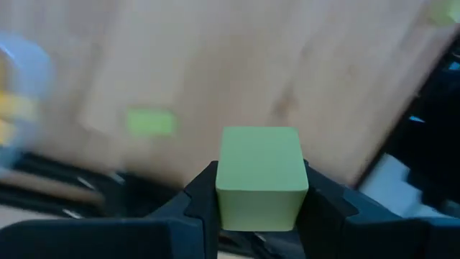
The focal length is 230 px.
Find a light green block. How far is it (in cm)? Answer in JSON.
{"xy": [260, 176], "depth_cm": 7.8}
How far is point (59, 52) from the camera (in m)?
0.264
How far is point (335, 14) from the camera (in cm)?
33.1
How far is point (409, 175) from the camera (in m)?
0.477
